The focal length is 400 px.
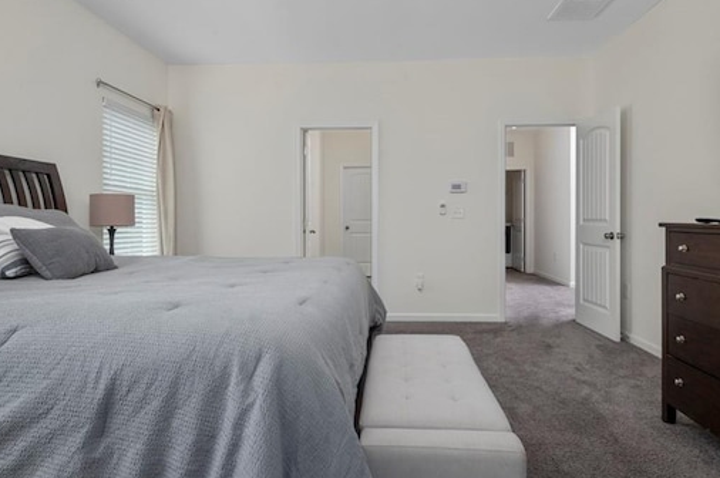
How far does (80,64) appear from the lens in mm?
3083

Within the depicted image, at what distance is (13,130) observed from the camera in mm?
2593

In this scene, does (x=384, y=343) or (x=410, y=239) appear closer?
(x=384, y=343)

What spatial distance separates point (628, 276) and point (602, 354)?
0.81 m

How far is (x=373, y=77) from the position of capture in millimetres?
4128

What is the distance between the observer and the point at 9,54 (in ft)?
8.30

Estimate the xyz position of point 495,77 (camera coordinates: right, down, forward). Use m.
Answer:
(1.41, -1.68, 4.03)

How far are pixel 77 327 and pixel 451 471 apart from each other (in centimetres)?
103

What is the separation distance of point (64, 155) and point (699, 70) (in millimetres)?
4521

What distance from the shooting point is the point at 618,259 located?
338 cm

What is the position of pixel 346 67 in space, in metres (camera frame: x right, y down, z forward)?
(-0.14, -1.82, 4.15)

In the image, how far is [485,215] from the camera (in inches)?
161

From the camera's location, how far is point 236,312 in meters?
1.02

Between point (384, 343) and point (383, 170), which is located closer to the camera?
point (384, 343)

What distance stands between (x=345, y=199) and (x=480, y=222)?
350 cm

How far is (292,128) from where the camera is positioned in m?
4.21

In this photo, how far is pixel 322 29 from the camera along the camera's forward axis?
340 centimetres

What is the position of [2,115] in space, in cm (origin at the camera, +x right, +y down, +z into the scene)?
(-224, -78, 251)

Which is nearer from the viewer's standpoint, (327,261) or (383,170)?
(327,261)

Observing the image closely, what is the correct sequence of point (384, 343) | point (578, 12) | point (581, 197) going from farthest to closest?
point (581, 197) → point (578, 12) → point (384, 343)

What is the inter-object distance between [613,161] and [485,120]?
1254 mm

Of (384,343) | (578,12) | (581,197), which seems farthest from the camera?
(581,197)

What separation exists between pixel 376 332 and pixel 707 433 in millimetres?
1768
